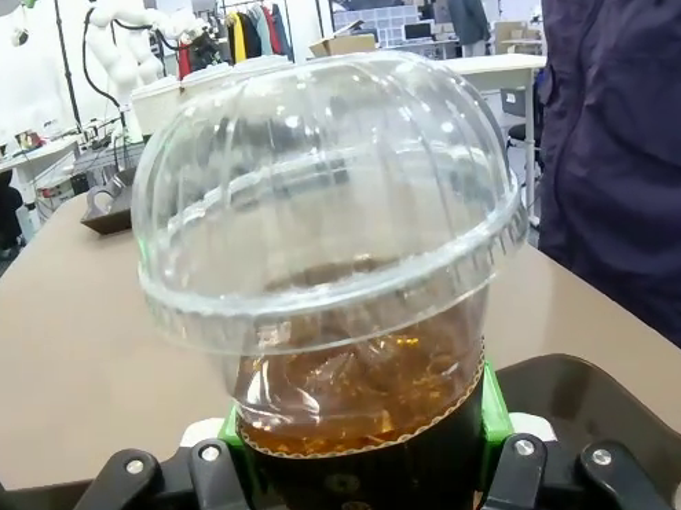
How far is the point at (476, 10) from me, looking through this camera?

I'd say 208.6 in.

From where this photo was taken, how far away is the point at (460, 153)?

About 3.6 in.

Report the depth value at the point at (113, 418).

About 11.6 in from the camera.

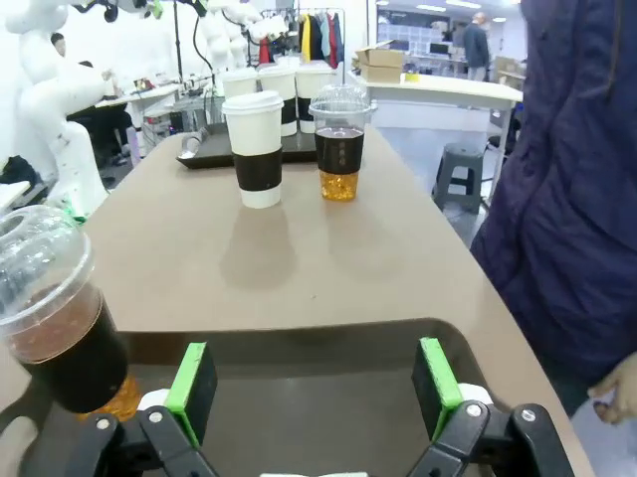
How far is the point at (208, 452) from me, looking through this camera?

I'd say 8.9 in.

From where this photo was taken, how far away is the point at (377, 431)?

About 9.6 in.

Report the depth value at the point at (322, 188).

About 22.4 in from the camera.

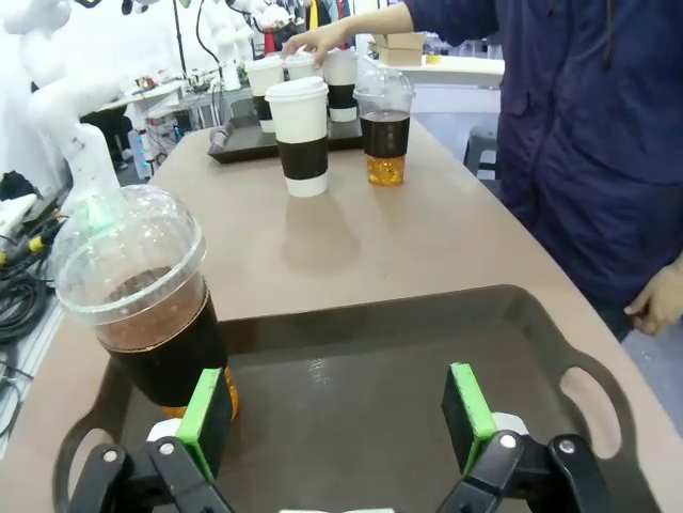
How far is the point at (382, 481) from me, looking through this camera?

I'd say 9.0 in.

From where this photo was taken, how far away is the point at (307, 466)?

About 9.5 in.

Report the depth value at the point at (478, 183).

About 23.3 in from the camera.

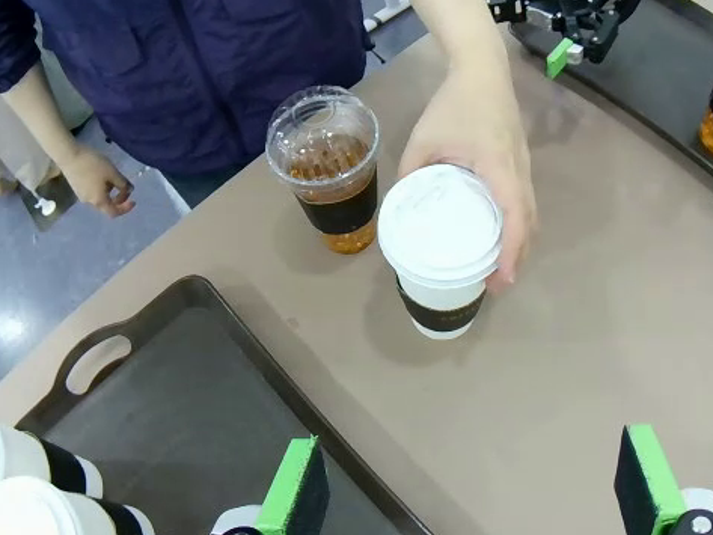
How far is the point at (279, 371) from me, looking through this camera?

I'd say 18.5 in.

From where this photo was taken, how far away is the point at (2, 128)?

About 59.7 in.

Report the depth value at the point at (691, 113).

About 22.2 in from the camera.

